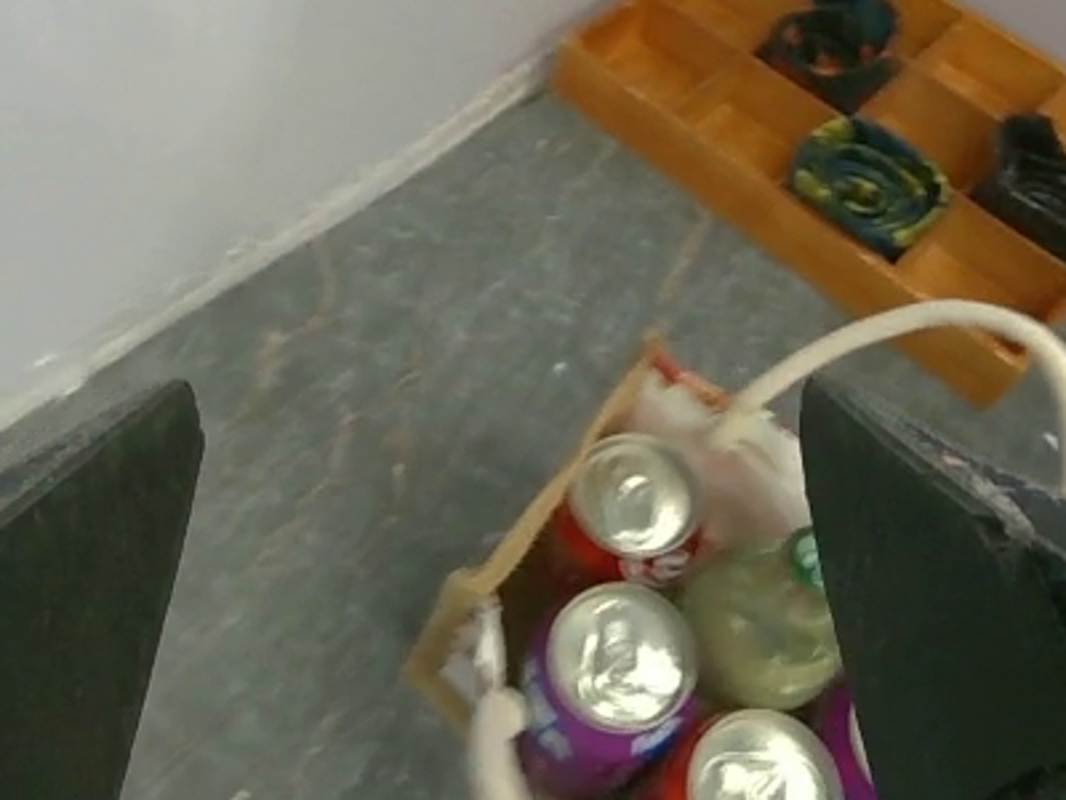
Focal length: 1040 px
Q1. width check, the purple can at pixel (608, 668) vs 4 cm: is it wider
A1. Yes

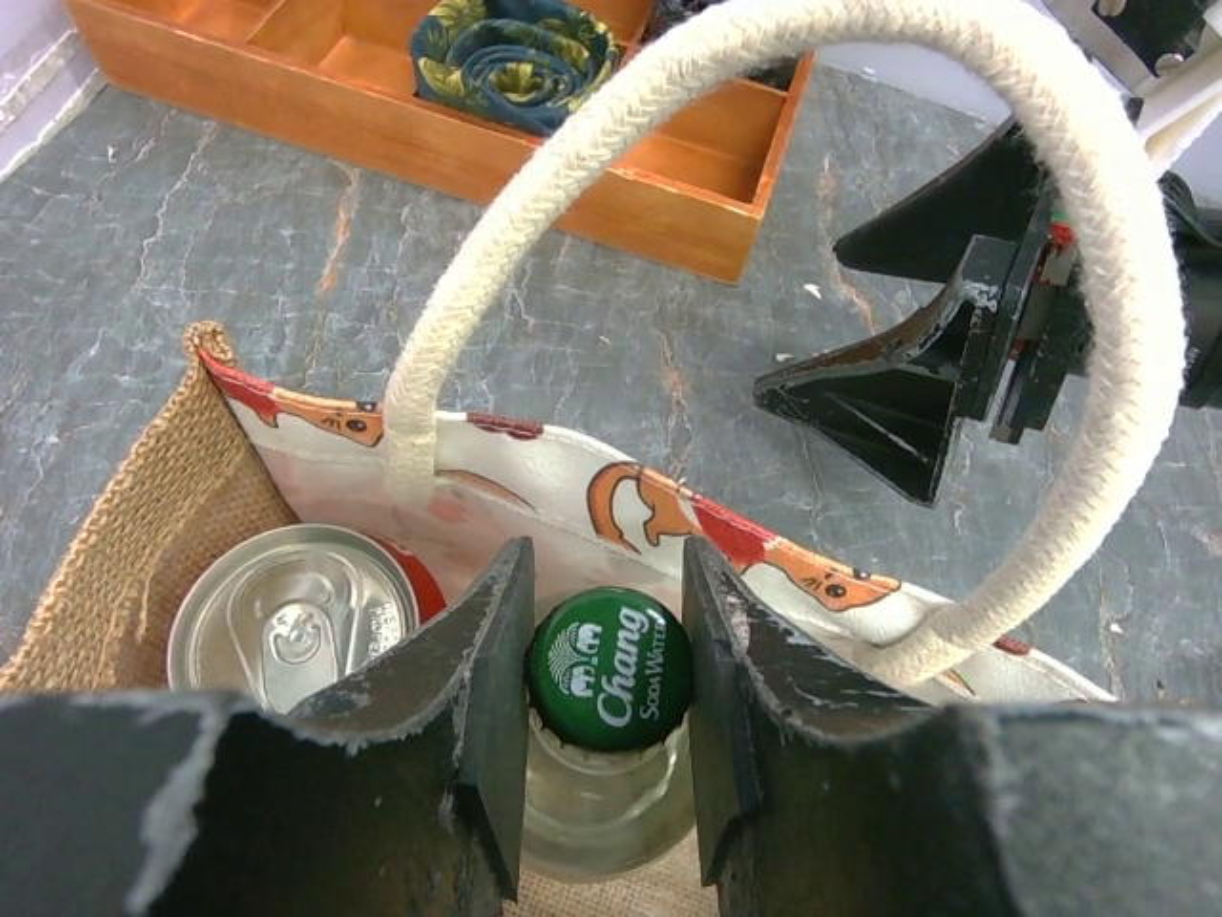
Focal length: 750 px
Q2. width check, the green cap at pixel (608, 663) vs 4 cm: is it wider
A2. No

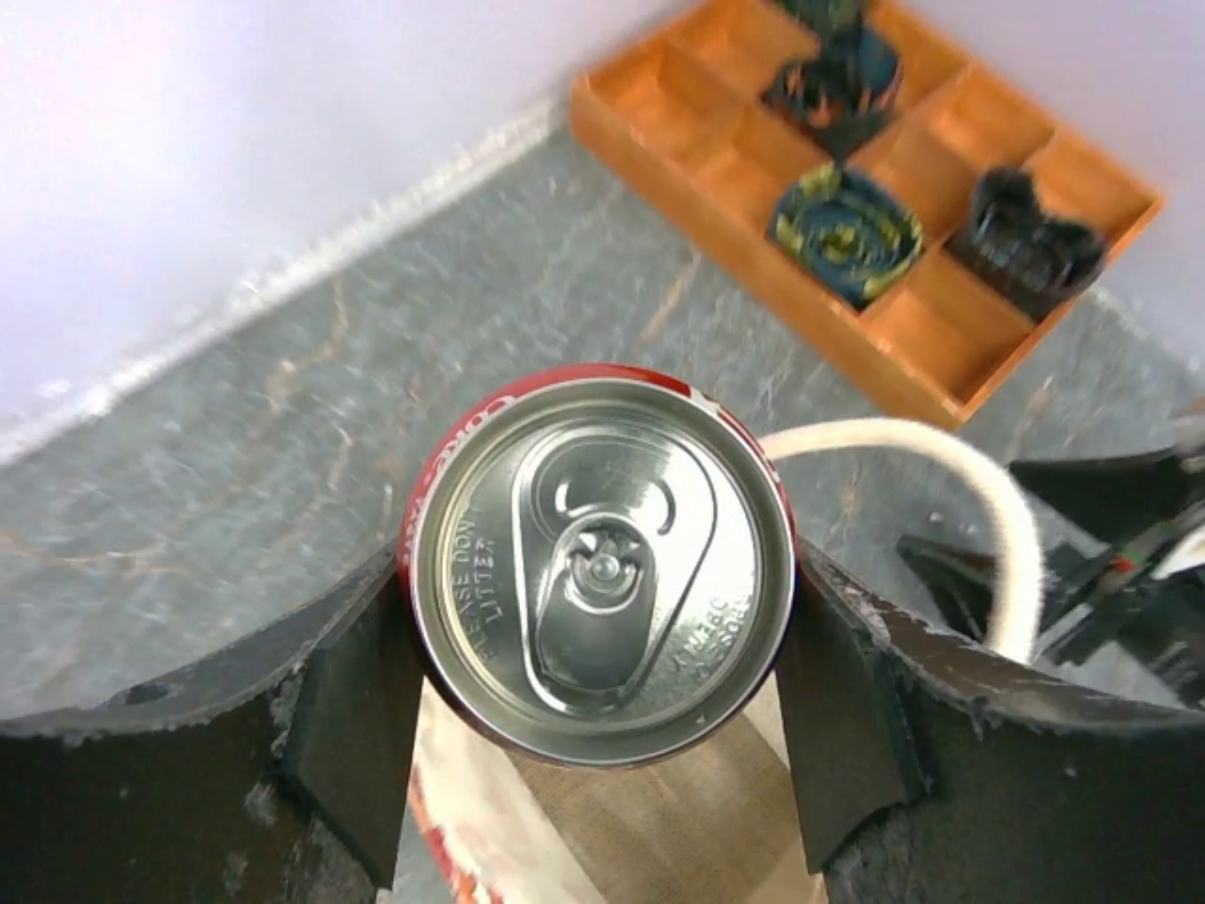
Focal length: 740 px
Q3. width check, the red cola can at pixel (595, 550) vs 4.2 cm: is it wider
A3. Yes

